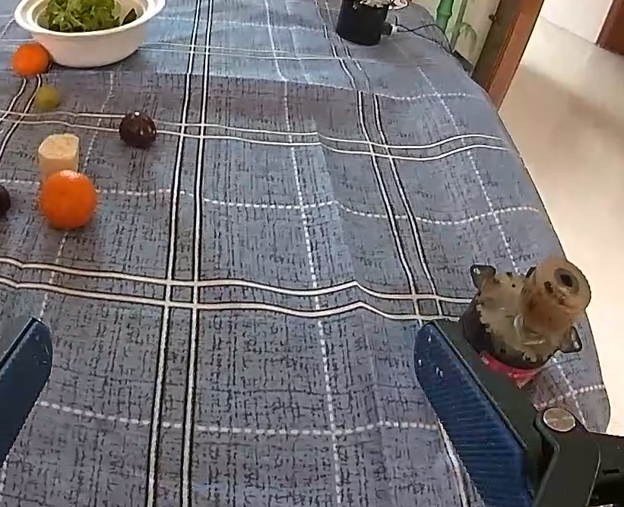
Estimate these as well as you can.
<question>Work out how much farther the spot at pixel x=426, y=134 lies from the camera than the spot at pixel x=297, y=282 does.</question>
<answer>0.124 m</answer>
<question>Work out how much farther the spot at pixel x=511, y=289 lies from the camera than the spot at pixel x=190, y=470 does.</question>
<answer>0.042 m</answer>
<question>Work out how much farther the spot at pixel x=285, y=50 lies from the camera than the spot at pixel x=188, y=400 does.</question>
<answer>0.253 m</answer>
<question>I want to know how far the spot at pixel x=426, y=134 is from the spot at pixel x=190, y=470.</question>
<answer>0.334 m</answer>
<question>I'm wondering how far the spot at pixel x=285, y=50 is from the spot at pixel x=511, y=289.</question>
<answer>0.361 m</answer>
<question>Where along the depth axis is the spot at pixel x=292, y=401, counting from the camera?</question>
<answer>0.234 m</answer>
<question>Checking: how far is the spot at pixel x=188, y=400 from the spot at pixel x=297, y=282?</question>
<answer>0.099 m</answer>
